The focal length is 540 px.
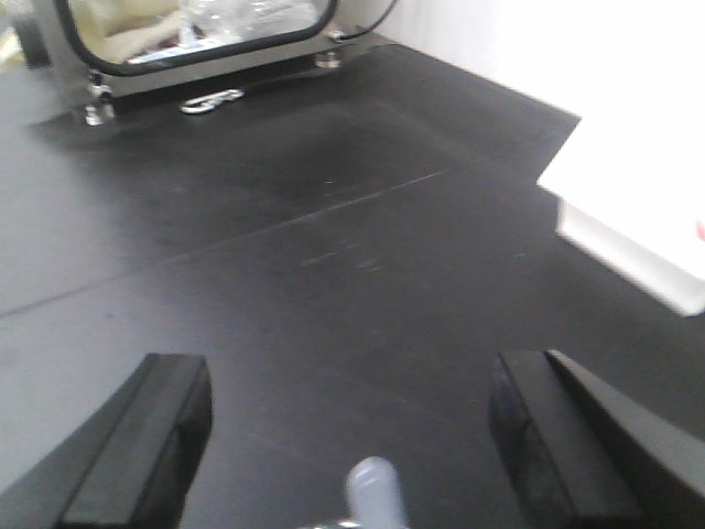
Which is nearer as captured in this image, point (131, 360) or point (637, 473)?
point (637, 473)

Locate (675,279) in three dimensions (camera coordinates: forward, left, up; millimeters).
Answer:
(401, -237, -23)

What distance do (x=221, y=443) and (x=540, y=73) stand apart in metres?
0.61

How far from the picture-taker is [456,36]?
2.745 ft

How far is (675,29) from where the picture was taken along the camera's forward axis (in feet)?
1.88

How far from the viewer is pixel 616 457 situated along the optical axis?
0.08 m

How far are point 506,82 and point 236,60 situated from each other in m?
0.40

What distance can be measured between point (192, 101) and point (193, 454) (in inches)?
29.60

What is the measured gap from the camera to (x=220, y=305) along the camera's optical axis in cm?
43.9

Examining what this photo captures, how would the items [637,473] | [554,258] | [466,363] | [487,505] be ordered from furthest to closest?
[554,258] → [466,363] → [487,505] → [637,473]

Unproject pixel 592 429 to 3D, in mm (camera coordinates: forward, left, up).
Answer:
(91, -40, -30)

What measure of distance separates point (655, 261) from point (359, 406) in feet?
0.81

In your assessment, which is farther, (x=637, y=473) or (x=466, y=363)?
(x=466, y=363)

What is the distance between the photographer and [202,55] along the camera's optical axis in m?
0.78

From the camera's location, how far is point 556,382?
10.3 cm

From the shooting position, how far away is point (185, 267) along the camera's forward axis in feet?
1.58

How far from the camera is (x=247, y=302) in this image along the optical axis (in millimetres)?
441

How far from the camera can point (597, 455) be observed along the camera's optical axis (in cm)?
8.5

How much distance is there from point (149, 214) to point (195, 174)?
8.5 centimetres

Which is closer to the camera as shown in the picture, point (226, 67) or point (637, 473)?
point (637, 473)

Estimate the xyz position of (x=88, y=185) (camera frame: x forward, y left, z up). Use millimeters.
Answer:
(610, 293, 70)

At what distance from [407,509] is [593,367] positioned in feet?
0.54

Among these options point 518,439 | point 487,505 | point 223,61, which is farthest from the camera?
point 223,61
